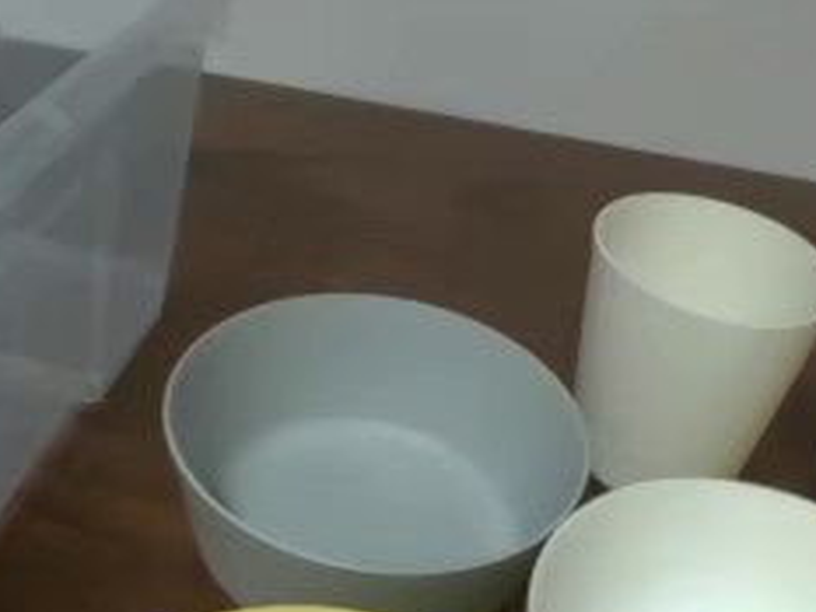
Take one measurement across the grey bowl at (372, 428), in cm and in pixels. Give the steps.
Actual size ~ 11.8 cm
Edges: (167, 427), (579, 491)
Size in pixels = sqrt((579 - 167)**2 + (491 - 427)**2) = 417 px
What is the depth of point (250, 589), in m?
0.298
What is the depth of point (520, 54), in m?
0.599
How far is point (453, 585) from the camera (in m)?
0.279
